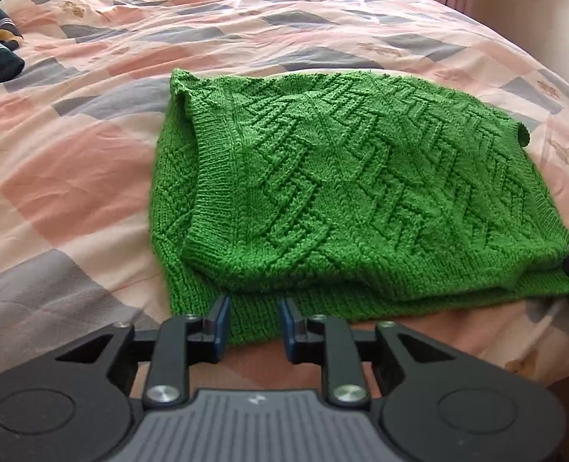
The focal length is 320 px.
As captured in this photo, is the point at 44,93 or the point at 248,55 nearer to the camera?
the point at 44,93

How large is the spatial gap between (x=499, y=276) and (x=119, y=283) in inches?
9.60

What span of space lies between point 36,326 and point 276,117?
249 millimetres

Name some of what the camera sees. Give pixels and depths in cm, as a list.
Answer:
- green sweater [349, 193]: 21.0 cm
- checked quilt [51, 176]: 21.3 cm

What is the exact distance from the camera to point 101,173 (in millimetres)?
222

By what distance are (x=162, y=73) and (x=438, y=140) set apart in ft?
1.166

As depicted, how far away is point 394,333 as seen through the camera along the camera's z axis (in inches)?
3.51

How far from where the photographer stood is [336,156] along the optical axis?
0.750 ft

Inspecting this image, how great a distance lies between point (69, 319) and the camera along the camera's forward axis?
15.5 cm

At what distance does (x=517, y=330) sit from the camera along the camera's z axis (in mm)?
169

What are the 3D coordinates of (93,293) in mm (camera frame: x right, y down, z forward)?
(-119, 40, 169)

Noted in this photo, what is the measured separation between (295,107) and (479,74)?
1.560 ft

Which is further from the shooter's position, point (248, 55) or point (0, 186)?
point (248, 55)

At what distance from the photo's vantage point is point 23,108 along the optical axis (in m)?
0.289

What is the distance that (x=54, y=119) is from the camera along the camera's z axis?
273 millimetres

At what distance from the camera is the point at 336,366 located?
72 millimetres

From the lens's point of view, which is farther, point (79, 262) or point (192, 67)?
point (192, 67)

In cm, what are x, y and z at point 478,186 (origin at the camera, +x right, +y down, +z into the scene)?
(16.0, -3.5, 22.2)
